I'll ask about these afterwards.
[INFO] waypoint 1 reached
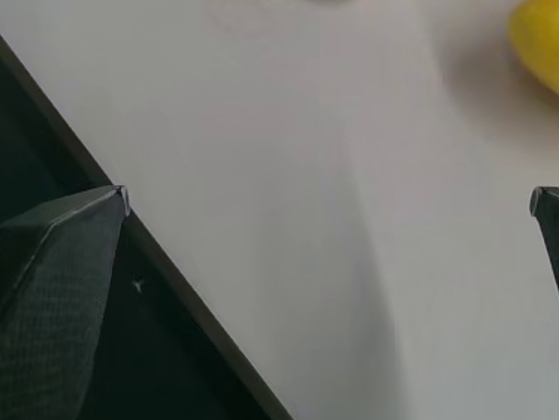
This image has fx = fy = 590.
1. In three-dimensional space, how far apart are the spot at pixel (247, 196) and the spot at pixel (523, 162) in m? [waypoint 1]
0.084 m
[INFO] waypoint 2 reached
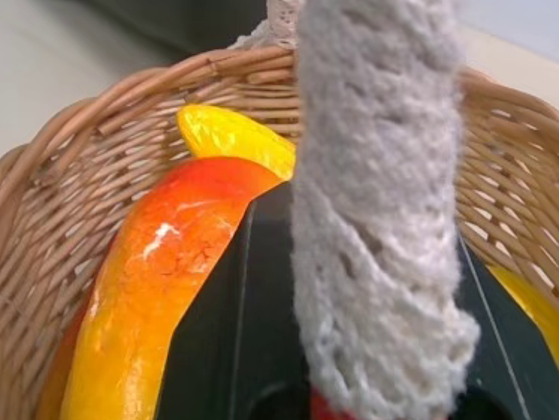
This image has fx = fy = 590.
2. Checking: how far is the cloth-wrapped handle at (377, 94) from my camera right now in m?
0.054 m
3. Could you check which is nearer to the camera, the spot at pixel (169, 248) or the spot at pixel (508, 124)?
The spot at pixel (169, 248)
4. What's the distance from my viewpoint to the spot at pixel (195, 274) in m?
0.158 m
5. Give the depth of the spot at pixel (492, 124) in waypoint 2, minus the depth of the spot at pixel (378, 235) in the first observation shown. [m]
0.061 m
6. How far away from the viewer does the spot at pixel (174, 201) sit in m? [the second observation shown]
0.176 m
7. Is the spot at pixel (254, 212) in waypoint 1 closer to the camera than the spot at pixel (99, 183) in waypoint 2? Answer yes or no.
Yes
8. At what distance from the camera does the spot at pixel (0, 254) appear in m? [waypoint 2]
0.167 m
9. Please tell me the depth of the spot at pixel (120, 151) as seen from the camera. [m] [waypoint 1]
0.160 m
